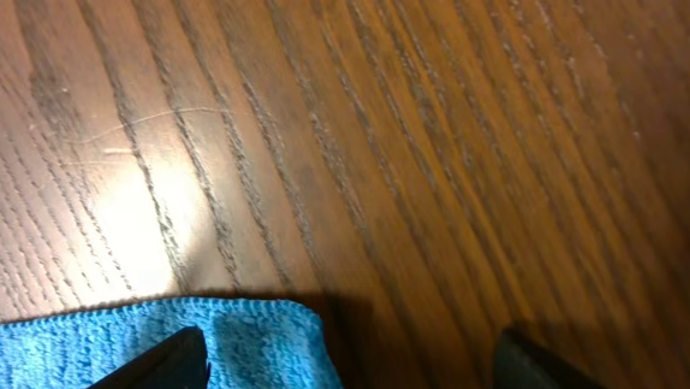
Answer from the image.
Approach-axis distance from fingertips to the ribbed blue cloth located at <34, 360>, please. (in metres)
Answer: 0.009 metres ahead.
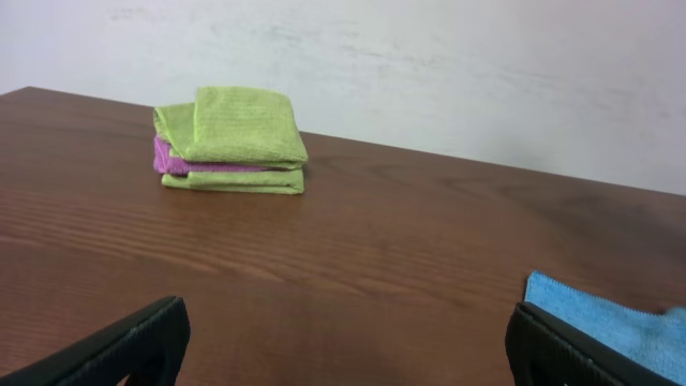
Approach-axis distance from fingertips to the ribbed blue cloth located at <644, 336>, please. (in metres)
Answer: 0.169 metres ahead.
